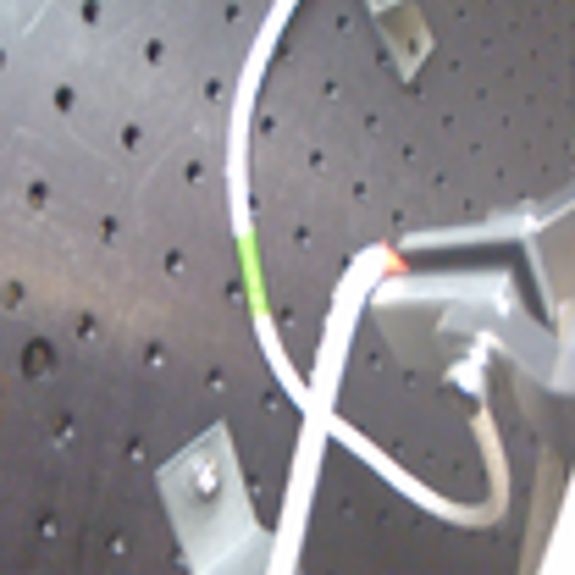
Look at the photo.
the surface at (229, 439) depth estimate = 20 centimetres
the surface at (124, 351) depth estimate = 18 centimetres
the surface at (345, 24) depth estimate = 24 centimetres
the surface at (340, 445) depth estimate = 23 centimetres
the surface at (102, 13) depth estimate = 17 centimetres
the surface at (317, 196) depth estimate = 22 centimetres
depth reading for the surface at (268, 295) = 21 centimetres
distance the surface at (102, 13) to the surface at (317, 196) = 10 centimetres
